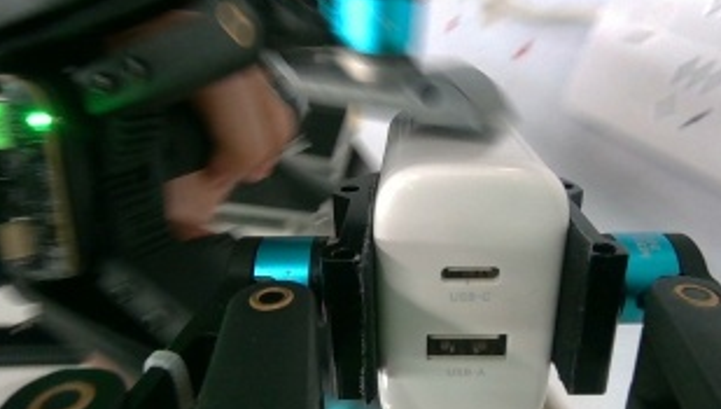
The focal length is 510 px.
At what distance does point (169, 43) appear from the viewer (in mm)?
106

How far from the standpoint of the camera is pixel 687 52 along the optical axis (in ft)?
0.567

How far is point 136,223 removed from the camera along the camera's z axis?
5.35 inches

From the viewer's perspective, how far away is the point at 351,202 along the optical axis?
0.323ft

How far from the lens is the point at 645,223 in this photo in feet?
0.689

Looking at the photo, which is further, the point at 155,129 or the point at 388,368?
the point at 155,129

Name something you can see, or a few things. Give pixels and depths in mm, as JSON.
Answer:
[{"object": "charger", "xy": [470, 288], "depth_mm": 83}]

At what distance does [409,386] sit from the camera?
8.8 centimetres

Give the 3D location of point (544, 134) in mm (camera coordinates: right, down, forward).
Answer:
(103, -39, 276)

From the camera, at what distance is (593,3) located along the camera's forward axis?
254 millimetres

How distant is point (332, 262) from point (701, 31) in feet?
0.552

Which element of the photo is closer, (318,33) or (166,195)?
(318,33)

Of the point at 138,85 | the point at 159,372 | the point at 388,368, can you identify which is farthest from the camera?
the point at 138,85

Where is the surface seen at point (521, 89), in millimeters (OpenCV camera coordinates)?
(97, -69, 299)

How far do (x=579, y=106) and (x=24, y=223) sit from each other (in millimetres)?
203

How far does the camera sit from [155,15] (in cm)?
10.7

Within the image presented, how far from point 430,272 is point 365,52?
0.128 ft

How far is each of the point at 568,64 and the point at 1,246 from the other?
0.838ft
